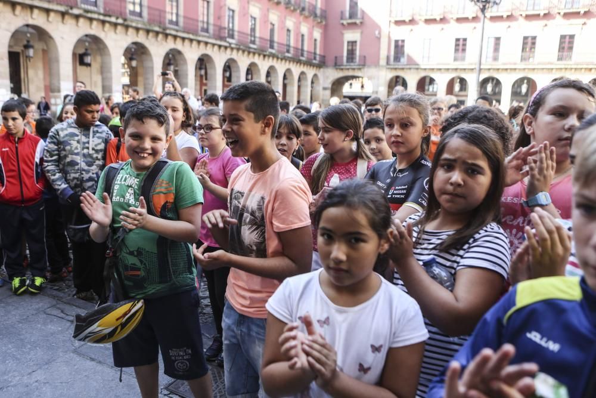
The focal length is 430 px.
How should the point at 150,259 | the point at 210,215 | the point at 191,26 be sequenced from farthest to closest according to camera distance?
1. the point at 191,26
2. the point at 150,259
3. the point at 210,215

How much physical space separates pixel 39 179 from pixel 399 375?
4.66 metres

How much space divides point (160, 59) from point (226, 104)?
67.4ft

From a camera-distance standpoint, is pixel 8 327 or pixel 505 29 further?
pixel 505 29

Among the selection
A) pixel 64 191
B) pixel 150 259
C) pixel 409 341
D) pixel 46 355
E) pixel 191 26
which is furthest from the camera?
pixel 191 26

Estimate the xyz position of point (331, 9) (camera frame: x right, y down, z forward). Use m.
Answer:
(2.98, -16.77, 37.69)

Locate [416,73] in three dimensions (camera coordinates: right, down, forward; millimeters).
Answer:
(9733, -10346, 35031)

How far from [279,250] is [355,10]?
128 feet

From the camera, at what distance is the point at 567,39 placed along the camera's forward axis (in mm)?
31266

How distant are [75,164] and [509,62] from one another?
3505cm

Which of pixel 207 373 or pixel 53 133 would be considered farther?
pixel 53 133

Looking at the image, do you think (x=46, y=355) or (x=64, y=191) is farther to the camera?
(x=64, y=191)

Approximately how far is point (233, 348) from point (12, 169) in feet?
12.3

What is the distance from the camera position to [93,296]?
176 inches

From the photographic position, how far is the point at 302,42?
114 feet

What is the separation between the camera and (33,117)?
24.7 ft

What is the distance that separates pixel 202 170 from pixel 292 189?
5.36ft

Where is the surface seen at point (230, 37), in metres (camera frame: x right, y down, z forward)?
(-4.07, -9.80, 25.84)

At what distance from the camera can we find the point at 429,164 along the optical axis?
8.27ft

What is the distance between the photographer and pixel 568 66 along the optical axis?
3070 cm

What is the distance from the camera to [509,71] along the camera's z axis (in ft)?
107

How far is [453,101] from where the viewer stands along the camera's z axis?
8.12 m

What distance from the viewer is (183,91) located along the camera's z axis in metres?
9.38
